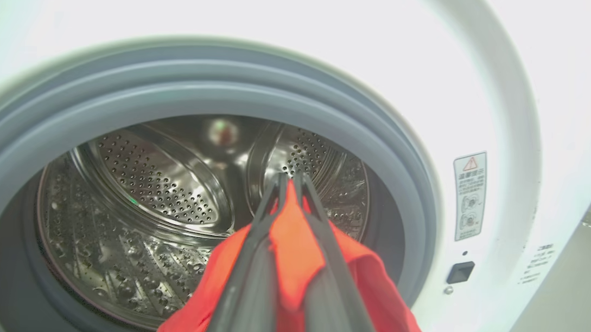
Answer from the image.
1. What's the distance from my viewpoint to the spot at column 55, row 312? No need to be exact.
That's 226 millimeters.
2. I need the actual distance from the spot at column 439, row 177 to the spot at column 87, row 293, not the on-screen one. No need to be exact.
Close to 364 millimeters.
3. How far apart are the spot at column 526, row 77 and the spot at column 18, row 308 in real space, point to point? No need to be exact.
I'd say 372 millimeters.
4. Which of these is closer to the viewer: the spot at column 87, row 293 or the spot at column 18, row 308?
The spot at column 18, row 308 is the nearer one.
